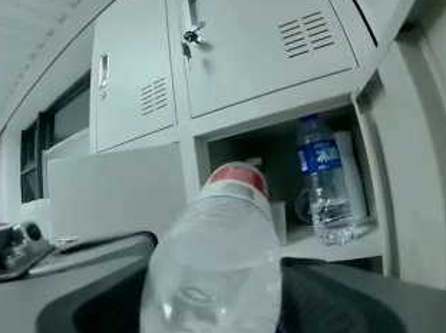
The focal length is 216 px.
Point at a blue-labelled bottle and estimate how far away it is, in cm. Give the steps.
Pixel: (329, 179)
Endpoints: (305, 185), (344, 175)
Apparent span = √((344 - 305)² + (185 - 175)²) = 40 px
Actual span ≈ 6.2 cm
Distance from the camera = focal length · actual span / apparent span = 216 · 6.2 / 40 = 33.5 cm
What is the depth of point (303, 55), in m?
0.28
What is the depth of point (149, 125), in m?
0.41
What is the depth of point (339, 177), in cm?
31.5
